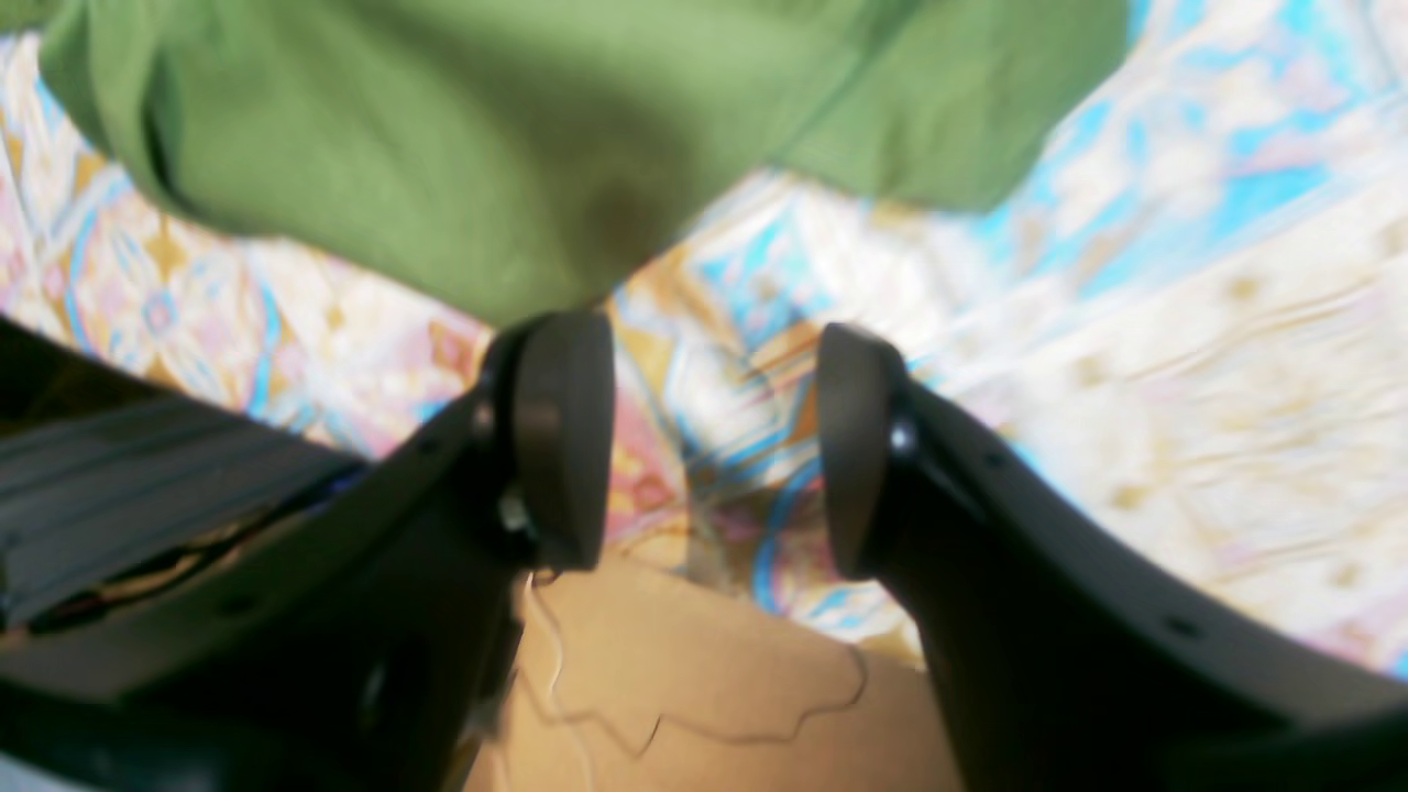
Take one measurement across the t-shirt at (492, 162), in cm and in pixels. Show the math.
True span ~ 22.9 cm
Endpoints: (121, 162), (1033, 162)
Span in pixels = 1033 - 121 = 912 px
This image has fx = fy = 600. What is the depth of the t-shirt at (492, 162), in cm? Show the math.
Depth = focal length * true span / span in pixels = 600 * 22.9 / 912 = 15.1 cm
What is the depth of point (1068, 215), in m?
0.13
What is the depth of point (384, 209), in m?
0.16
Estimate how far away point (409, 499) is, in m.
0.07
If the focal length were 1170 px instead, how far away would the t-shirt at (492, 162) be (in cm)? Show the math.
Depth = focal length * true span / span in pixels = 1170 * 22.9 / 912 = 29.4 cm
